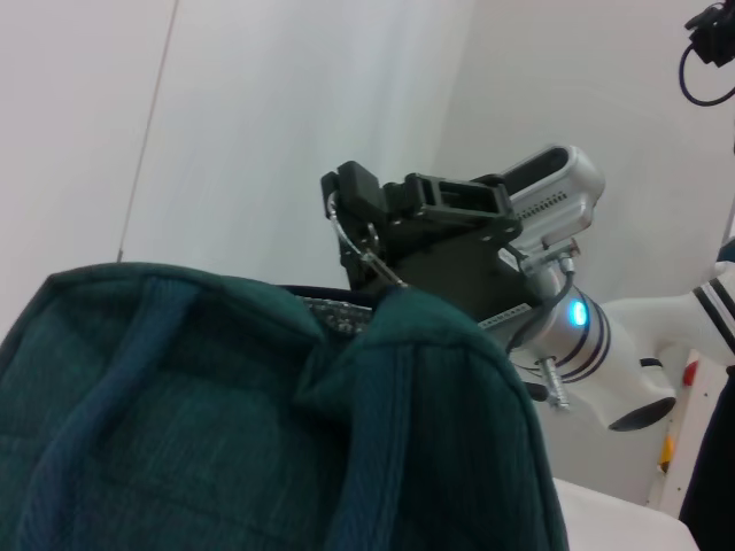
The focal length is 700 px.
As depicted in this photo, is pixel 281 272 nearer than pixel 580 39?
Yes

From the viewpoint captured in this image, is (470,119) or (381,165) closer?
(381,165)

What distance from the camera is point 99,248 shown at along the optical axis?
0.575 meters

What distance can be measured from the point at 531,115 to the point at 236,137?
77.3 cm

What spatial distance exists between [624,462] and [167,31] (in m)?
1.018

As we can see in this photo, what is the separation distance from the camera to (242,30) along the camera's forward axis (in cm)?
66.9

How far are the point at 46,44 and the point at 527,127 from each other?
1.005 m

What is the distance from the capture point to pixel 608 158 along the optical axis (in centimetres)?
130.5

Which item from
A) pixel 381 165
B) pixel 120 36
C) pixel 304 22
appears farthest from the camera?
pixel 381 165

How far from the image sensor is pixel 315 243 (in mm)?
959

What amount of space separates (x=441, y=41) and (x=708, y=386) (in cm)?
74.6

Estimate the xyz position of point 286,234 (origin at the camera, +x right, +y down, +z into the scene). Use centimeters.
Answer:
(-9.2, -5.5, 87.3)

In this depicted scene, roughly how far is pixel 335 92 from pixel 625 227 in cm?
68.5

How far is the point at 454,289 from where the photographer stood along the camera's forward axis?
35.1 cm

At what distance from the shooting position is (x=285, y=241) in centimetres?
87.6

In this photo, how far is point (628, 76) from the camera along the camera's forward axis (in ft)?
4.258

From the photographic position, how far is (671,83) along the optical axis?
1.290m

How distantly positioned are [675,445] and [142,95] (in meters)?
1.041

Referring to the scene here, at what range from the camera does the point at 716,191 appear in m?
1.288

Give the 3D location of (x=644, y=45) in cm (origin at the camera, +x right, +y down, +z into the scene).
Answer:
(52.1, -42.7, 129.2)

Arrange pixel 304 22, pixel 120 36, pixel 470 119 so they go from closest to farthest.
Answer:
1. pixel 120 36
2. pixel 304 22
3. pixel 470 119

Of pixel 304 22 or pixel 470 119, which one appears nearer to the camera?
pixel 304 22

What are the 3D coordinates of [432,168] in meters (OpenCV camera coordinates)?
(0.139, -0.212, 1.343)
